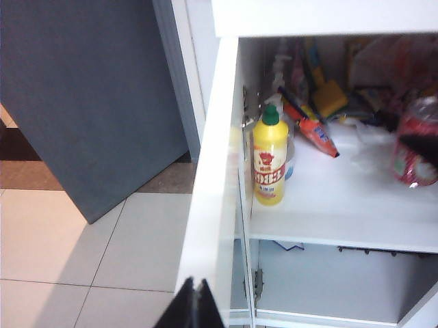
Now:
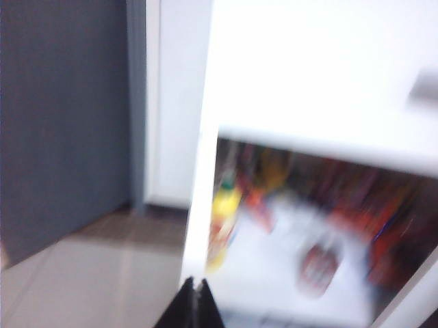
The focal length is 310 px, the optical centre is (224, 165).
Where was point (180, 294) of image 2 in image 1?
on the gripper
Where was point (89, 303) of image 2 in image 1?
[166, 246]
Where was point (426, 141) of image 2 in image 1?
out of view
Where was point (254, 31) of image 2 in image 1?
out of view
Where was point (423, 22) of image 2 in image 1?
out of view
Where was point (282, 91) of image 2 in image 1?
out of view
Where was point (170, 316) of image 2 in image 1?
on the gripper
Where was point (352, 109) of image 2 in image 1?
out of view
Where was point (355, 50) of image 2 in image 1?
out of view
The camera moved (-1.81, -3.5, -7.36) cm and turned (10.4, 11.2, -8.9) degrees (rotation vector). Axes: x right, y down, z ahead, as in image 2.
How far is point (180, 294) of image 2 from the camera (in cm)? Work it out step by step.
In image 1: it moves with the camera, so can't triangulate
Depth by eye ≈ 8.6 cm
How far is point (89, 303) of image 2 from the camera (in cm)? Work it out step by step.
In image 1: (166, 246)
Lens distortion: small
Corrected for the turn = (166, 246) rotated by (-10.4, -11.2, 8.9) degrees = (75, 301)
Parallax in x = 75 - 89 = -14 px
Pixels from centre = 75 - 224 = -149 px
Depth = (focal length * move right - pixels from centre * move ahead) / parallax = (310 * (-1.81) - (-149) * (-7.36)) / (-14) = (-561.1 - 1096.64) / (-14) = -1657.74 / (-14) = 118.4 cm
